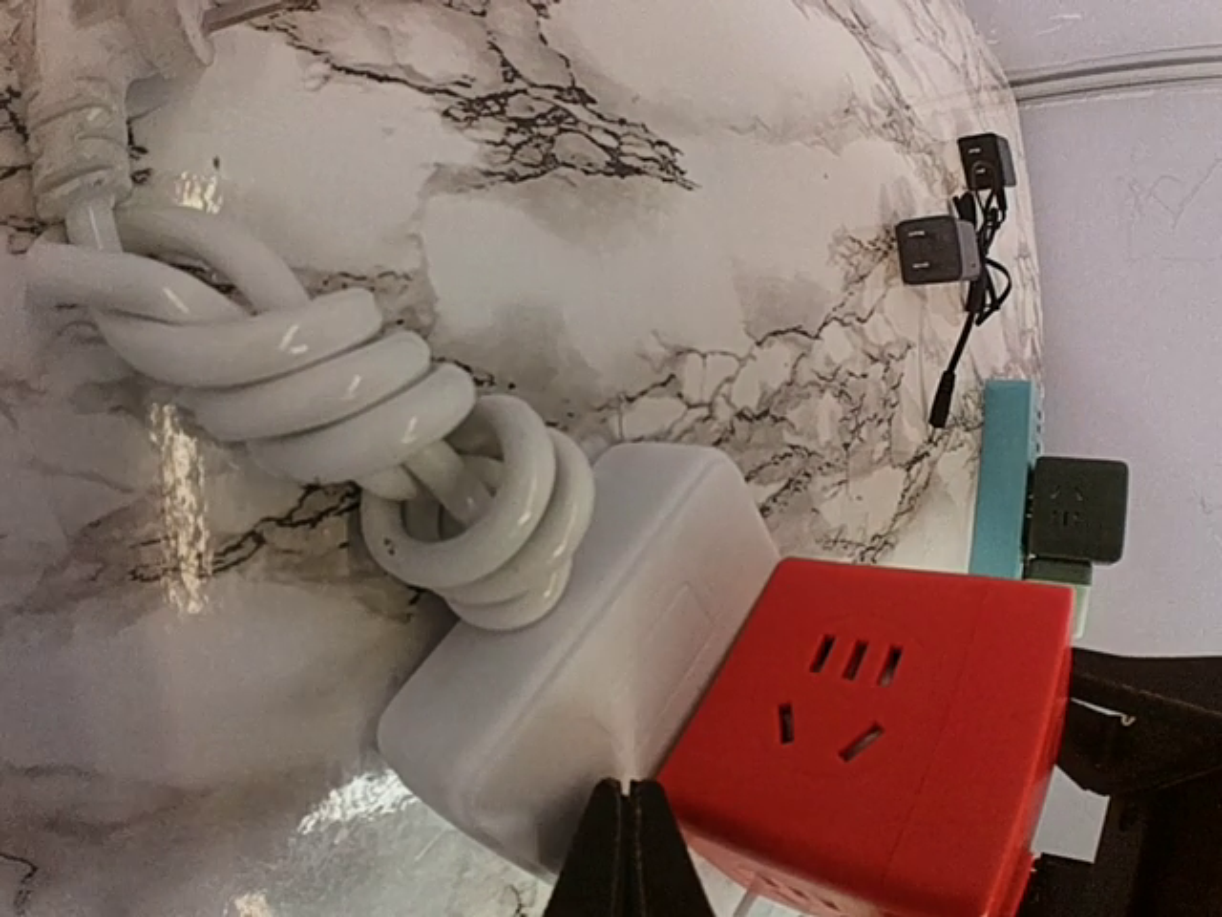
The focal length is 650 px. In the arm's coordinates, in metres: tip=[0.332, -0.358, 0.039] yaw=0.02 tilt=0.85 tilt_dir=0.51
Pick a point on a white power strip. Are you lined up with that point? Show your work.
White power strip: pixel (506, 726)
Going straight down, the gripper lands at: (503, 736)
Offset right in the image: about -0.018 m
Offset up in the image: about 0.018 m
Image right, in the arm's axes = (cos(yaw), sin(yaw)) = (cos(0.02), sin(0.02)) = (1.000, 0.020)
Image up, in the arm's axes = (-sin(yaw), cos(yaw)) = (-0.020, 1.000)
Move = offset right * image right + offset up * image up = -0.018 * (1.000, 0.020) + 0.018 * (-0.020, 1.000) = (-0.018, 0.018) m
Goal = tip + move = (0.332, -0.358) + (-0.018, 0.018) = (0.314, -0.340) m
Distance to move = sqrt((-0.018)^2 + 0.018^2) = 0.025 m
Lined up (within 0.02 m)? 0.025 >= 0.02, so no
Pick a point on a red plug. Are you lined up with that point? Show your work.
Red plug: pixel (860, 768)
Going straight down, the gripper lands at: (503, 736)
Offset right in the image: about 0.019 m
Offset up in the image: about 0.010 m (measured in the arm's xy plane; from this camera angle, the point appears below the landing spot)
Image right, in the arm's axes = (cos(yaw), sin(yaw)) = (cos(0.02), sin(0.02)) = (1.000, 0.020)
Image up, in the arm's axes = (-sin(yaw), cos(yaw)) = (-0.020, 1.000)
Move = offset right * image right + offset up * image up = 0.019 * (1.000, 0.020) + 0.010 * (-0.020, 1.000) = (0.019, 0.010) m
Goal = tip + move = (0.332, -0.358) + (0.019, 0.010) = (0.351, -0.348) m
Distance to move = sqrt(0.019^2 + 0.010^2) = 0.021 m
Lined up (within 0.02 m)? 0.021 >= 0.02, so no
